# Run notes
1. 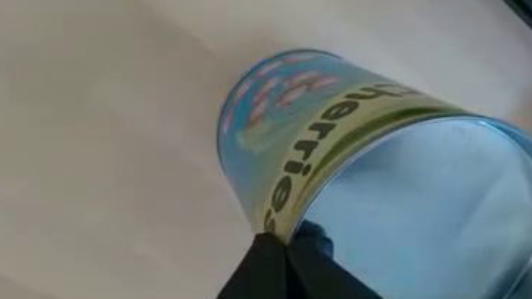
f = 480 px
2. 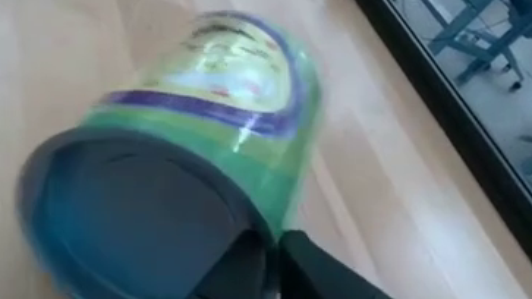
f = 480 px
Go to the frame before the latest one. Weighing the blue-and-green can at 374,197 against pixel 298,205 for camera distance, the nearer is pixel 298,205.
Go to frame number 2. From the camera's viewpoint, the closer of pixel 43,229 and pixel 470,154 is pixel 43,229.
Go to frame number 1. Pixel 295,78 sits 15.1 centimetres from the camera.
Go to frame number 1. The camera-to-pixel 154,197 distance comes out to 22.1 centimetres.
